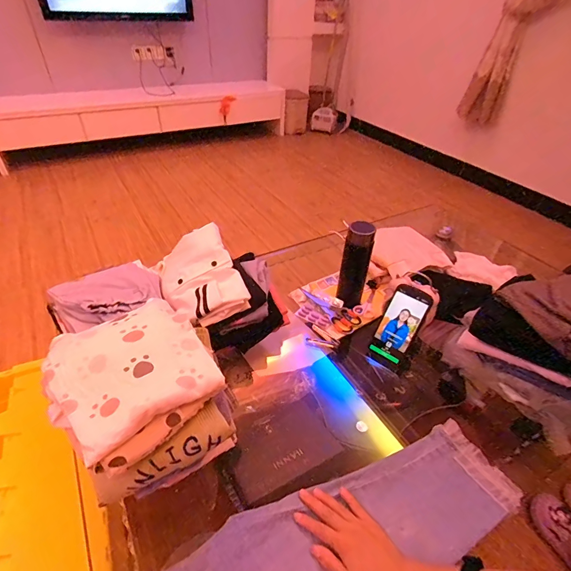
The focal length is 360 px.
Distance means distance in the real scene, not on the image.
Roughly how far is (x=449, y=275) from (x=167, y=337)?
772 mm

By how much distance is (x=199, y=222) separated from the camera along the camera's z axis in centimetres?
213.2

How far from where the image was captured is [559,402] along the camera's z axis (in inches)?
25.20

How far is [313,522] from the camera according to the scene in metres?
0.51

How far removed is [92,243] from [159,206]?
47.5 centimetres

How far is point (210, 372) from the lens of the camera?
1.488ft

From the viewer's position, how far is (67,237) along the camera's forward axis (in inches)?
73.09

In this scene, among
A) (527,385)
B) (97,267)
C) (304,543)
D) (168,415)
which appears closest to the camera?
(168,415)

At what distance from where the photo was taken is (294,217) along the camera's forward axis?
2.04 meters

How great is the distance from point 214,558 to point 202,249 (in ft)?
1.77

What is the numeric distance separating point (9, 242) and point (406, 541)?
2.10 metres

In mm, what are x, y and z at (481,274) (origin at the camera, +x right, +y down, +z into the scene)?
(527, -29, 959)

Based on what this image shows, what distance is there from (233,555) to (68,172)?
2.66m

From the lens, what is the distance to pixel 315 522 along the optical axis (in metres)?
0.51

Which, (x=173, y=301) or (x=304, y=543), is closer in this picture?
(x=304, y=543)

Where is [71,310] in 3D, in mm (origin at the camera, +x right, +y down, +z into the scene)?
(-400, 47, 663)

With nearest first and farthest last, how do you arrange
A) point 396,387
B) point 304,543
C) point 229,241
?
1. point 304,543
2. point 396,387
3. point 229,241

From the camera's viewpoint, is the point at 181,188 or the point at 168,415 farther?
the point at 181,188

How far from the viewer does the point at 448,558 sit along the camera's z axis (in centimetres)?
49.1

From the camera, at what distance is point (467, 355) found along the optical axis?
73.2 centimetres

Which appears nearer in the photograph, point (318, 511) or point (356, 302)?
point (318, 511)

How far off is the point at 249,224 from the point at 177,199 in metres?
0.55

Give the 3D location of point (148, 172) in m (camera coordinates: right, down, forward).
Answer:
(-0.983, -0.809, 2.567)
